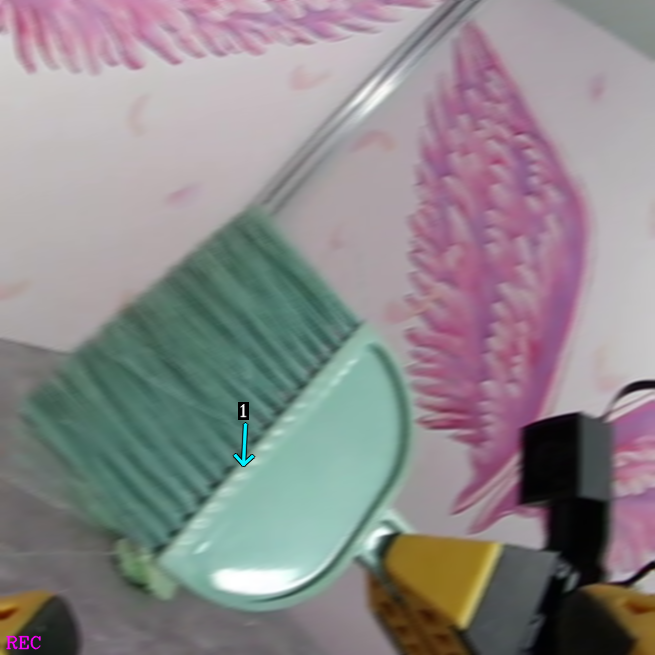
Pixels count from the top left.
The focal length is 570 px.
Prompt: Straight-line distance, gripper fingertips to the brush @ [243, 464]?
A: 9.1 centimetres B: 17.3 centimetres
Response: A

